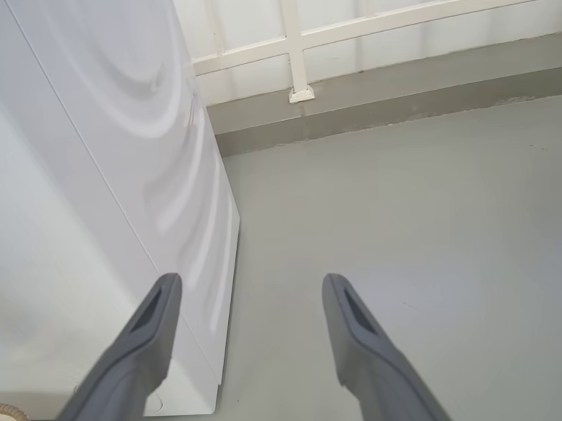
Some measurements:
The surface at 534,58 and the surface at 216,209: which is further from the camera?
Answer:
the surface at 534,58
Please tell me the depth of the surface at 10,121 as seen from the camera. I need it in millimeters.
Answer:
Close to 186 mm.
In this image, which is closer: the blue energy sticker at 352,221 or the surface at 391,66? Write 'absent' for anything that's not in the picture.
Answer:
absent
What's the range from the camera to the white railing at 358,27 in millimeters? Write 'absent' for anything that's not in the picture.
Answer:
Maybe 915 mm.
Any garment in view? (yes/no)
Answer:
no
